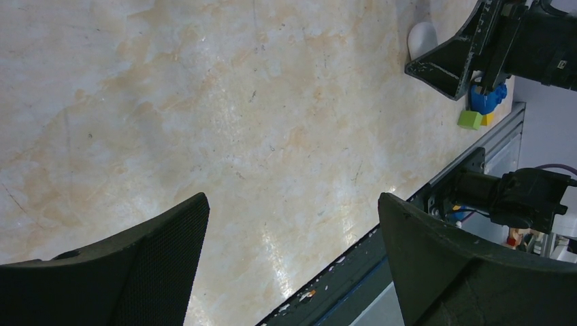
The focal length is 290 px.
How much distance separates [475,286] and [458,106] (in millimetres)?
481

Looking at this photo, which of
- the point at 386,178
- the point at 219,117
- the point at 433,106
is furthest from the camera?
the point at 433,106

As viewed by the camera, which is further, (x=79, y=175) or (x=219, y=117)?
(x=219, y=117)

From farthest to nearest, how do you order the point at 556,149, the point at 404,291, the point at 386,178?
the point at 556,149 > the point at 386,178 > the point at 404,291

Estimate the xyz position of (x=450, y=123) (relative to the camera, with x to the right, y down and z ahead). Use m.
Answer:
(0.255, -0.063, 0.472)

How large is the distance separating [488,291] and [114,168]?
21.4cm

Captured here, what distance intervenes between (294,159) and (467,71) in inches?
7.79

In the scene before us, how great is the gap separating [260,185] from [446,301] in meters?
0.207

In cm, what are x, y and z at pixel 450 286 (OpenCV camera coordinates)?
(4.3, 3.4, 8.1)

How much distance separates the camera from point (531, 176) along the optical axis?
0.424 m

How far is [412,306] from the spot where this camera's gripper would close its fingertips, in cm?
7.0

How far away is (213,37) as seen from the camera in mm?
218

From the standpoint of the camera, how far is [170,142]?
217 mm

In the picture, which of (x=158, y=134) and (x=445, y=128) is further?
(x=445, y=128)

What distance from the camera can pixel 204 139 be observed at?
9.14 inches

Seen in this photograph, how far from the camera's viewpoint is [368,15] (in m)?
0.308

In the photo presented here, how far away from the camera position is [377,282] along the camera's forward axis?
437mm

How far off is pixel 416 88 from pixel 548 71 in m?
0.147

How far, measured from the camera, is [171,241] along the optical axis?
0.343 ft

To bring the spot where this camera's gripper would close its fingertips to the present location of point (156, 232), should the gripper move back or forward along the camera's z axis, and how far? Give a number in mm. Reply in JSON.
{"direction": "back", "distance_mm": 55}

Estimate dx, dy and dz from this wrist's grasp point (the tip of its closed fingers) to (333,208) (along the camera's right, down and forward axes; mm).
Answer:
(47, 35, 197)

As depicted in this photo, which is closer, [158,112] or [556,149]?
[158,112]

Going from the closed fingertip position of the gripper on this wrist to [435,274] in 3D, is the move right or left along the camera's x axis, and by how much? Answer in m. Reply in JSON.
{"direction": "right", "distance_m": 0.043}

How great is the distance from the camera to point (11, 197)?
0.170m

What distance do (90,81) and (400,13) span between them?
0.320 meters

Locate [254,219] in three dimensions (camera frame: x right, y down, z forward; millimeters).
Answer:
(-37, 54, 281)

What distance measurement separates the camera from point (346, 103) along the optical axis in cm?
31.9
